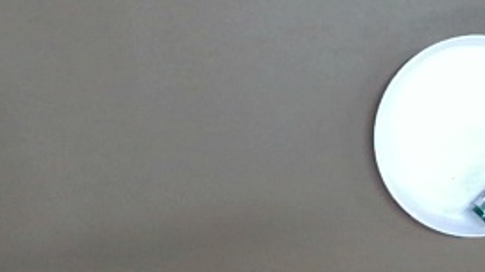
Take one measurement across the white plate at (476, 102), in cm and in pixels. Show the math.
Real size ~ 18.3 cm
Edge pixels: (475, 36), (475, 235)
Size in pixels = 235 - 36 = 199 px
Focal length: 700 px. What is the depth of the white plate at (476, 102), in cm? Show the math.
Depth = focal length * real size / size in pixels = 700 * 18.3 / 199 = 64.4 cm
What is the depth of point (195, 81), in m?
0.645
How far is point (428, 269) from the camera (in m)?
0.660
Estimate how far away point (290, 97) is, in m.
0.646
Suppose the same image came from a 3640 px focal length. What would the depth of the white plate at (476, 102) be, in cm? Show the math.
Depth = focal length * real size / size in pixels = 3640 * 18.3 / 199 = 334.7 cm
